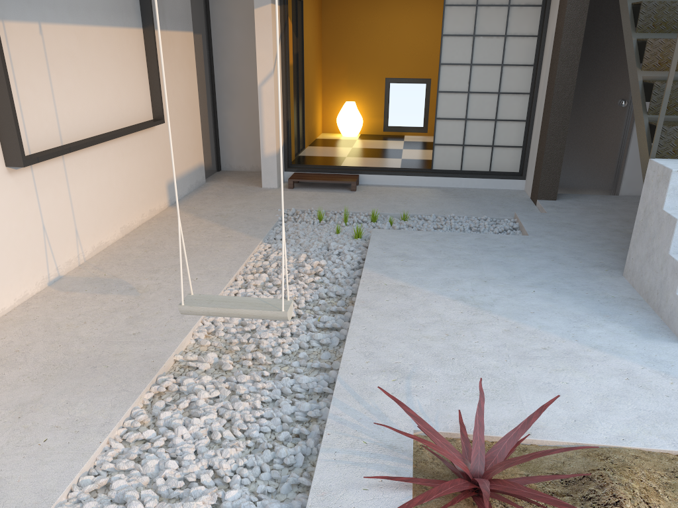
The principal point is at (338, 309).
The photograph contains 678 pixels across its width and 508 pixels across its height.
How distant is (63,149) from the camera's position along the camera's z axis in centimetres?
350

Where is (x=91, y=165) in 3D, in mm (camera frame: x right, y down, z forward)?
(-1701, -985, 4009)

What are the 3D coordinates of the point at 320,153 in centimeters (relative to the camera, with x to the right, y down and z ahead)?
(-22, -192, 722)

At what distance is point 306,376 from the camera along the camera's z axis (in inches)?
105

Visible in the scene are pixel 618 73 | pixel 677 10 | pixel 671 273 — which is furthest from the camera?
pixel 618 73

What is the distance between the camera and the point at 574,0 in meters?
4.80

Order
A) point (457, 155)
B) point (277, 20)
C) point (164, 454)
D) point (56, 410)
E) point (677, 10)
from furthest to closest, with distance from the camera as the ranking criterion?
point (457, 155)
point (677, 10)
point (56, 410)
point (164, 454)
point (277, 20)

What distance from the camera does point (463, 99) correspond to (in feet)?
19.5

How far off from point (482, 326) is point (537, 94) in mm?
3692

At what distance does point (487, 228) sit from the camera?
482cm

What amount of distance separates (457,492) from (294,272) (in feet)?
7.41

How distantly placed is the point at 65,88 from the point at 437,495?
132 inches

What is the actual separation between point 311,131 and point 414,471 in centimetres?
663

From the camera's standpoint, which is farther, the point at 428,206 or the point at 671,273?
the point at 428,206

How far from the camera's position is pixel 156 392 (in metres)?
2.60

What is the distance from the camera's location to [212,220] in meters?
4.96

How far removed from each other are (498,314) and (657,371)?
815 mm

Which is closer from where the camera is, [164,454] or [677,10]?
[164,454]

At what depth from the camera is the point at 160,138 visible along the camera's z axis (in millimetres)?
5091

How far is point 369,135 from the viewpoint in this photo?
871cm

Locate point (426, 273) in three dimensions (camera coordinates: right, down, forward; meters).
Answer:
(0.55, -0.23, 3.70)

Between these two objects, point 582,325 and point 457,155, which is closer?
point 582,325

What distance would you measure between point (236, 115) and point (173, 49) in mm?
1412
